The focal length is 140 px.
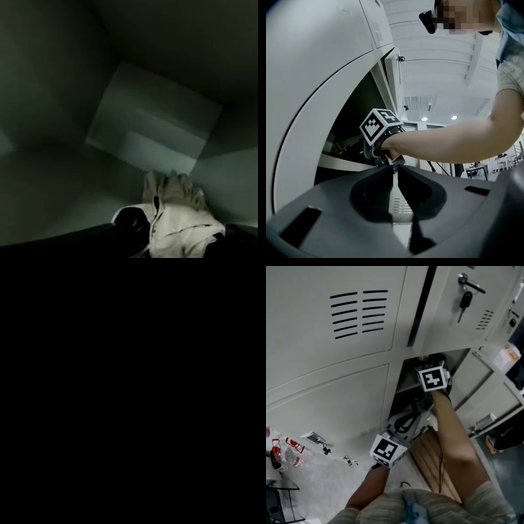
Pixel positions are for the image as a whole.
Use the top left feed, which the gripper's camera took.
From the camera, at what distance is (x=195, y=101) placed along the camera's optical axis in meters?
0.289

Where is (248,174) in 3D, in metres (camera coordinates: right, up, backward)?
(0.116, -0.042, -0.102)

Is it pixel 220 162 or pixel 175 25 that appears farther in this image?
pixel 220 162

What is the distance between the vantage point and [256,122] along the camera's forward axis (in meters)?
0.123

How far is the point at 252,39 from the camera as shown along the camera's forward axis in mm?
94

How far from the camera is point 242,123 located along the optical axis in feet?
0.512

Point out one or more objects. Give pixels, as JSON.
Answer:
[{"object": "crumpled beige cloth", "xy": [179, 235]}]

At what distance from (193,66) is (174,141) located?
0.163 m

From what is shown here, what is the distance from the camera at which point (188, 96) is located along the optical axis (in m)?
0.293

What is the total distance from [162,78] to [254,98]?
19.6cm

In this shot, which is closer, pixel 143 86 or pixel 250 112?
pixel 250 112

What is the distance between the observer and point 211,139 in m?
0.255

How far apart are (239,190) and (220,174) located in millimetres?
58

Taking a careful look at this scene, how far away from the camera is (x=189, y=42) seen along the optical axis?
162 millimetres

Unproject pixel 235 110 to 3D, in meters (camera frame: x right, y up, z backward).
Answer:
(0.177, 0.040, -0.198)

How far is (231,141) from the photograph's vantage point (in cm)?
16.9

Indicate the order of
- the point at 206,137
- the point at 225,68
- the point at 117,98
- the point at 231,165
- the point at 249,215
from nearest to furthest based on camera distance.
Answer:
1. the point at 249,215
2. the point at 231,165
3. the point at 225,68
4. the point at 206,137
5. the point at 117,98

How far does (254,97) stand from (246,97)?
1.20 inches
